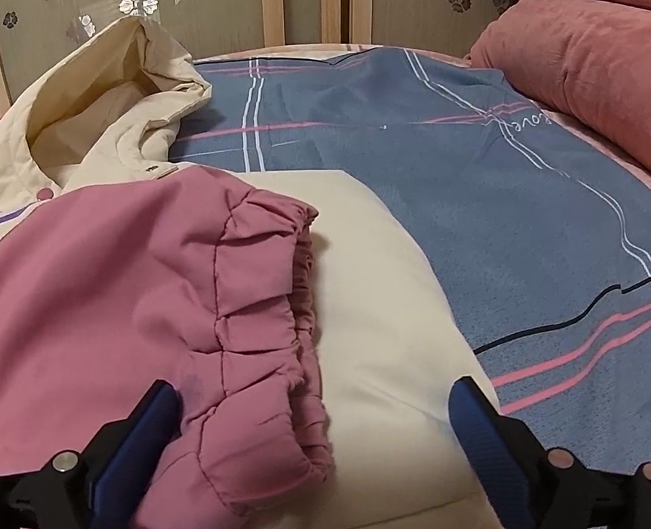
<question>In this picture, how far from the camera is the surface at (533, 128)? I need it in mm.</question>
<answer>The surface at (533, 128) sits about 417 mm away.</answer>
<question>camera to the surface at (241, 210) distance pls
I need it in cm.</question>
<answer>Roughly 11.6 cm.</answer>
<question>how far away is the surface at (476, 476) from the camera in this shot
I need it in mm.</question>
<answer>About 86 mm.</answer>
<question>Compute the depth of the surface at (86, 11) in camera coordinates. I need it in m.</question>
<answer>It's 0.618 m away.</answer>
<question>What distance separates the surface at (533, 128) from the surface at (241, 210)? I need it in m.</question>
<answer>Looks like 0.458 m.</answer>
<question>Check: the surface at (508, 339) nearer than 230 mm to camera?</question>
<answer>yes</answer>
